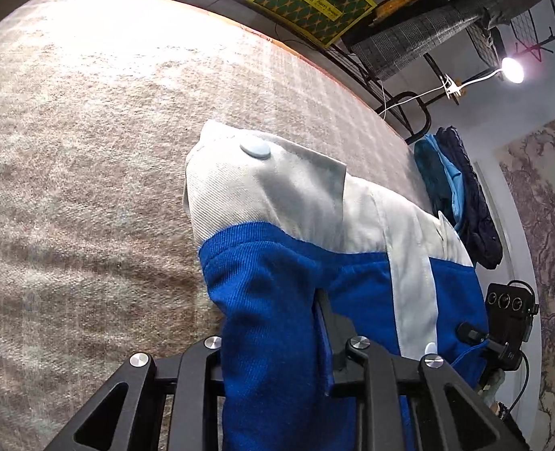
The spot at pixel 114,305 or the spot at pixel 163,238, farther from camera? Return JSON.
Answer: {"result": "spot at pixel 163,238"}
Depth reading at the spot at pixel 228,61 in metres? Return JSON.
Answer: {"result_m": 0.213}
Estimate the distance between the camera and the spot at pixel 123,168. Report lengths in metres. Return JSON.
Answer: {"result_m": 0.123}
Report the depth value at the spot at pixel 456,154. Report lengths in metres. Return JSON.
Answer: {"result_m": 0.424}
depth of the spot at pixel 230,241
Report lengths in metres. Return JSON.
Answer: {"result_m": 0.094}
distance camera the spot at pixel 257,209
Report lengths in metres. Return JSON.
Answer: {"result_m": 0.102}
